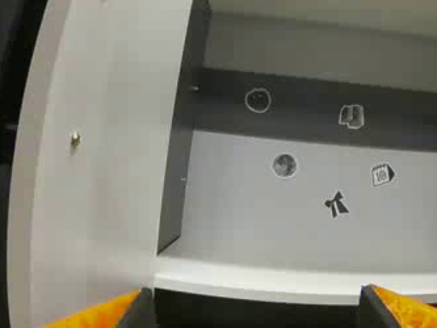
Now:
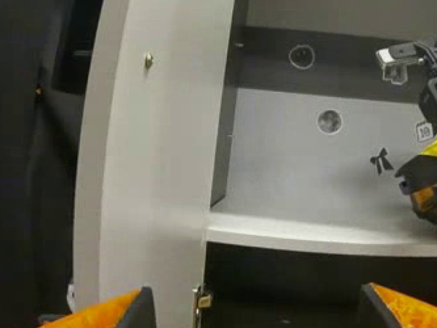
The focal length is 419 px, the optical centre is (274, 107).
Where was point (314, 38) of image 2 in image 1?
[269, 80]
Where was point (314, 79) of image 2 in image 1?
[270, 123]
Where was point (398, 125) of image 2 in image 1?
[354, 169]
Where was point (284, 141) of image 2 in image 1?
[238, 184]
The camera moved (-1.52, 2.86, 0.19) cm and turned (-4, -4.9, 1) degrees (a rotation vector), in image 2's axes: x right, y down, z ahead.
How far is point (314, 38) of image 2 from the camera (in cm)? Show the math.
In image 1: (269, 80)
Lens distortion: too large to triangulate
Depth: about 66.1 cm
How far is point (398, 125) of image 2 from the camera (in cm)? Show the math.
In image 1: (354, 169)
Lens distortion: too large to triangulate
Depth: about 65.4 cm
